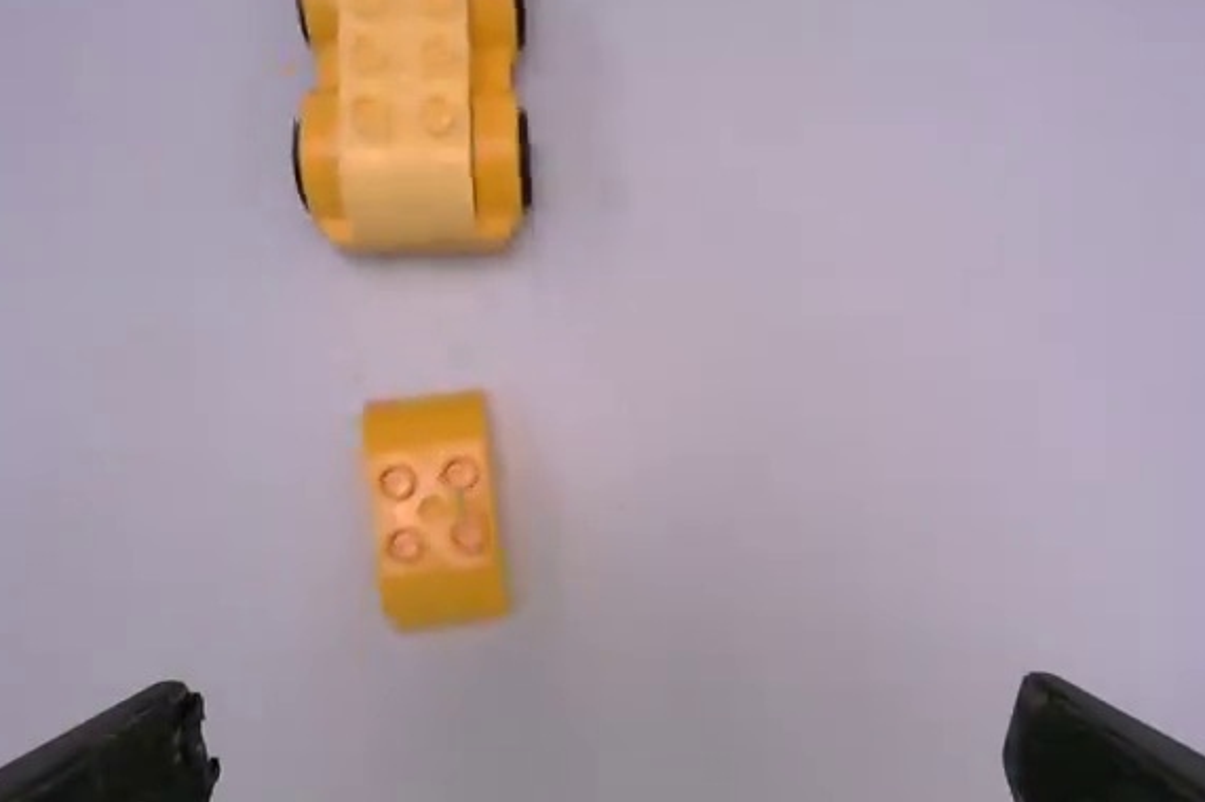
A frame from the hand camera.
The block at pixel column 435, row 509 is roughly 3 cm across.
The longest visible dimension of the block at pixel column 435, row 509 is 6 cm.
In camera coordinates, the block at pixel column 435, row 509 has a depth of 21 cm.
